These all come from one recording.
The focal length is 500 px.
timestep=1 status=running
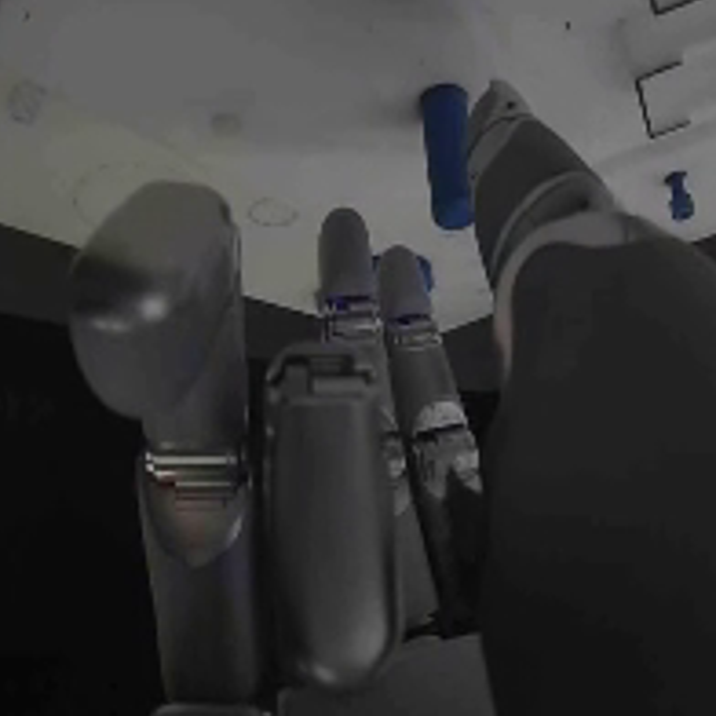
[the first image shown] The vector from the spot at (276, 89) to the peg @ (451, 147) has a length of 6 cm.
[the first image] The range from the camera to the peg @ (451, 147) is 15 cm.
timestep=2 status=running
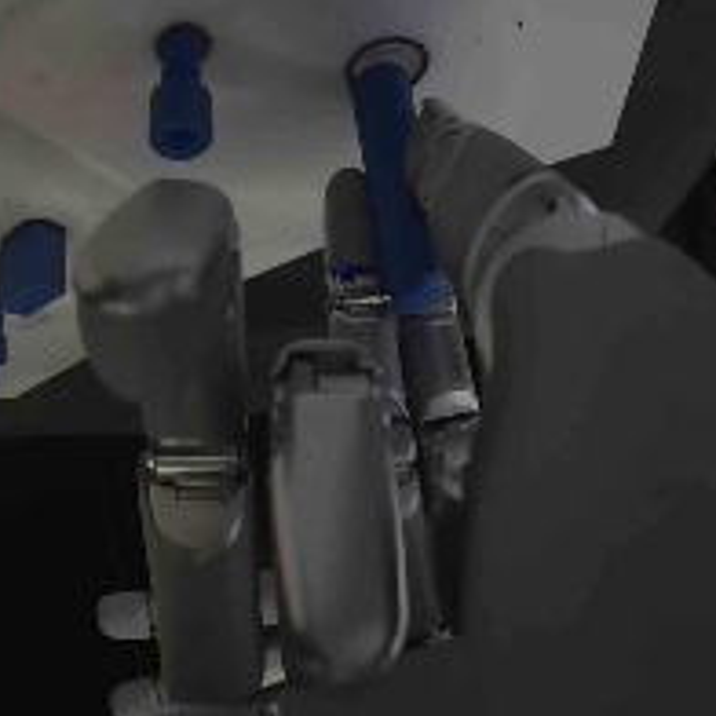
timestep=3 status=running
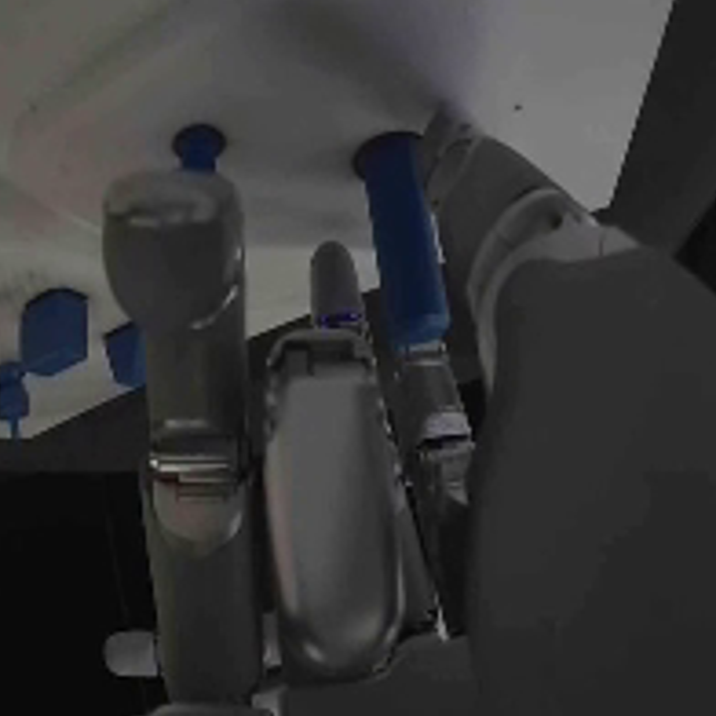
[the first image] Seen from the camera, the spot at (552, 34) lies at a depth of 14 cm.
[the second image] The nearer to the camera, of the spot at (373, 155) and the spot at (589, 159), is the spot at (373, 155).
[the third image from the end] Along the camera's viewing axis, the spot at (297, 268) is 28 cm out.
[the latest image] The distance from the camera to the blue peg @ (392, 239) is 12 cm.
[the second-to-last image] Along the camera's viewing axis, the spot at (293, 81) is 12 cm out.
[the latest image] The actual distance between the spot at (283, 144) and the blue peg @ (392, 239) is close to 3 cm.
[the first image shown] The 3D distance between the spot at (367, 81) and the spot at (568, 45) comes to 7 cm.
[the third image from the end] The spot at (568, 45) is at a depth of 15 cm.
